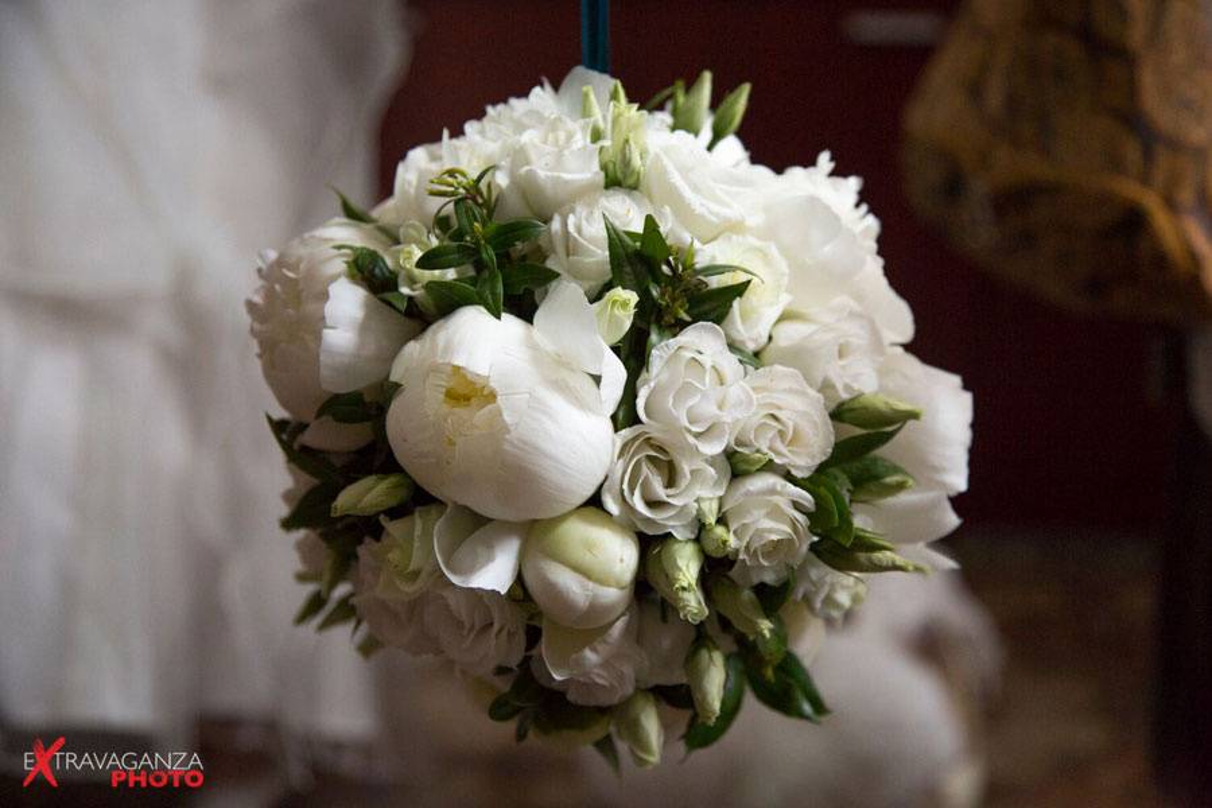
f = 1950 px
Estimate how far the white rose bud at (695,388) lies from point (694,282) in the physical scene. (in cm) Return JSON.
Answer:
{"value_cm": 4.1}
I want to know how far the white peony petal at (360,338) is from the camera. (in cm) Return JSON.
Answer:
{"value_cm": 65.3}
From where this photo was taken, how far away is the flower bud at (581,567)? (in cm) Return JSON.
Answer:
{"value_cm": 63.7}
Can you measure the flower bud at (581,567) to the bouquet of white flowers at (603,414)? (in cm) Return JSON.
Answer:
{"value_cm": 5.1}
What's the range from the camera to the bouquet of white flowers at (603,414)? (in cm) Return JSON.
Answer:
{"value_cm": 63.7}
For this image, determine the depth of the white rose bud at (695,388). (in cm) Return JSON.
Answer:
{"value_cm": 64.6}
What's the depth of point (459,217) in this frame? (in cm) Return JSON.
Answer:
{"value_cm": 66.6}
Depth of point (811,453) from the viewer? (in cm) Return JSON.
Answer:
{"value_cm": 65.7}
